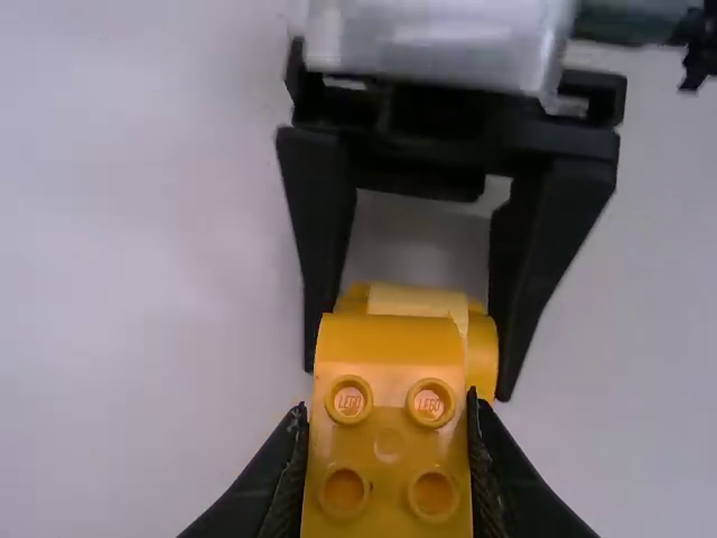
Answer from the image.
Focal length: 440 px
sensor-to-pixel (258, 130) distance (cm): 21.9
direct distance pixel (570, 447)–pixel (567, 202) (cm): 9.2
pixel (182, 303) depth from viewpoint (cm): 17.9
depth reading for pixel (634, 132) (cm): 22.5
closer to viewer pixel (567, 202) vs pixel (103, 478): pixel (567, 202)
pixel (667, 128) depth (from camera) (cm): 22.7
